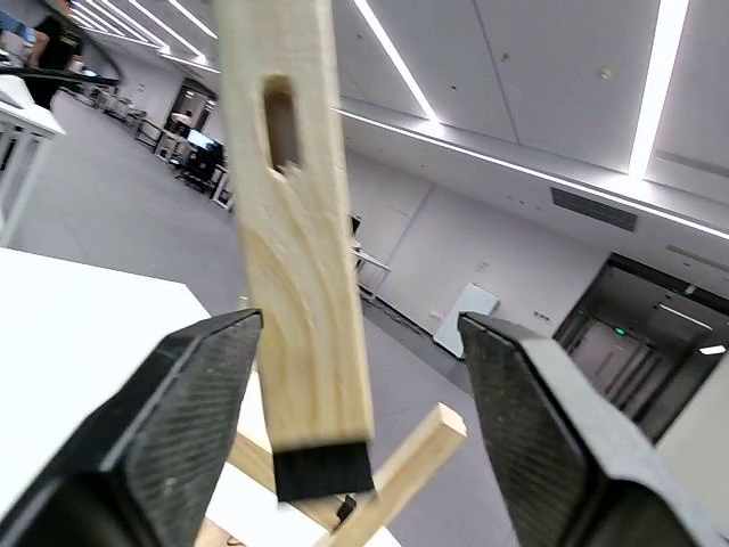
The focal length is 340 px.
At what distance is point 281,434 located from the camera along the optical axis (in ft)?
0.353

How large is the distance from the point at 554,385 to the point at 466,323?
3.8cm

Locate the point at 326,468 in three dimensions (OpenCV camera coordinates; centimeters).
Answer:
(-1.1, 5.4, 10.9)

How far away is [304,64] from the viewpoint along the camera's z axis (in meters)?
0.103

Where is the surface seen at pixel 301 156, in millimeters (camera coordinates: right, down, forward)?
(-19, -42, 104)

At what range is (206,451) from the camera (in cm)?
7.2

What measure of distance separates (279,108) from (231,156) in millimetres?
21

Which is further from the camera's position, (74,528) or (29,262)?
(29,262)

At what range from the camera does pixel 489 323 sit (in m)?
0.086

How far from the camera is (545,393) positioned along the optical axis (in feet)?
0.202

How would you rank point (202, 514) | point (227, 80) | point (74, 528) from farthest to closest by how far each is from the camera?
1. point (227, 80)
2. point (202, 514)
3. point (74, 528)

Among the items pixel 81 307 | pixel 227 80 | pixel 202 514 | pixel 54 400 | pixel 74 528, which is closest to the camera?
pixel 74 528

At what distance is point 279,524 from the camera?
0.373m

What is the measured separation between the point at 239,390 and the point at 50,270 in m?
0.687

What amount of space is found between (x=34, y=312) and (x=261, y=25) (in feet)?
1.822

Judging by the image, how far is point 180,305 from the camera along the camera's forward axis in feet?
2.317

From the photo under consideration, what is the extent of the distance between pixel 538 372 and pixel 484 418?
0.093 feet

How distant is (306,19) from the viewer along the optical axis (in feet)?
0.339

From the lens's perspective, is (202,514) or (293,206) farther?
(293,206)

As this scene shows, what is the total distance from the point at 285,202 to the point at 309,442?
0.244ft

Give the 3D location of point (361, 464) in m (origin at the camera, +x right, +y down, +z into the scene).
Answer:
(0.000, 0.054, 0.110)

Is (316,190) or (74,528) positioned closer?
(74,528)

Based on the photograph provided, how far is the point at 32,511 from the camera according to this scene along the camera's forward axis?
4.0 cm
